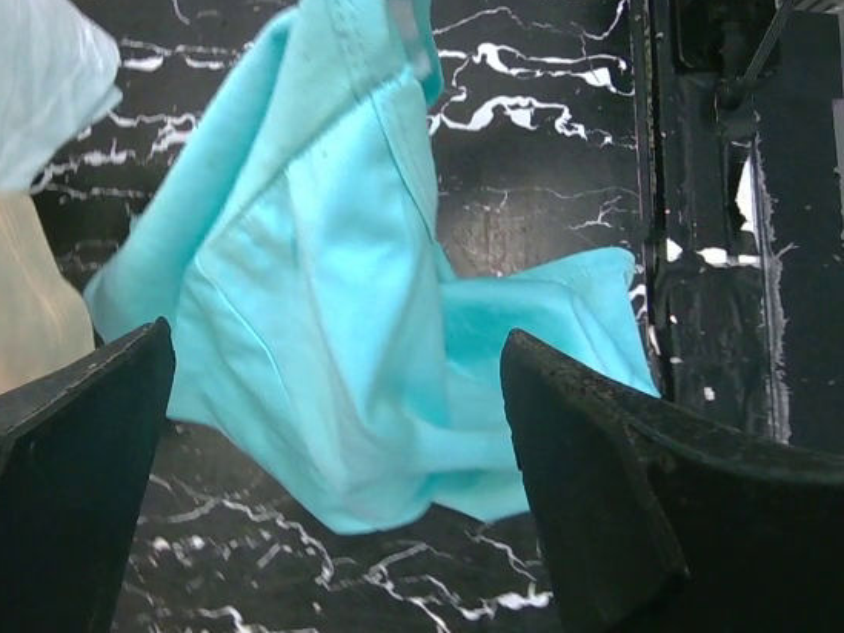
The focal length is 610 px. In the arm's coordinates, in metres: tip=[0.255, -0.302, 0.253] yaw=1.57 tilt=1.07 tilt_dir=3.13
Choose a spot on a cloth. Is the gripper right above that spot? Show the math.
Cloth: pixel (337, 349)
Where the gripper would land: (333, 353)
Error right in the image: about 0.001 m
Error up in the image: about 0.002 m
Image right, in the arm's axes = (cos(yaw), sin(yaw)) = (cos(1.57), sin(1.57)) = (0.001, 1.000)
Image up, in the arm's axes = (-sin(yaw), cos(yaw)) = (-1.000, 0.001)
Move = error right * image right + error up * image up = 0.001 * (0.001, 1.000) + 0.002 * (-1.000, 0.001) = (-0.002, 0.001) m
Target = tip + move = (0.255, -0.302) + (-0.002, 0.001) = (0.253, -0.301) m
Distance to move = sqrt((-0.002)^2 + 0.001^2) = 0.002 m
Lined up (within 0.02 m)? 0.002 < 0.02, so yes
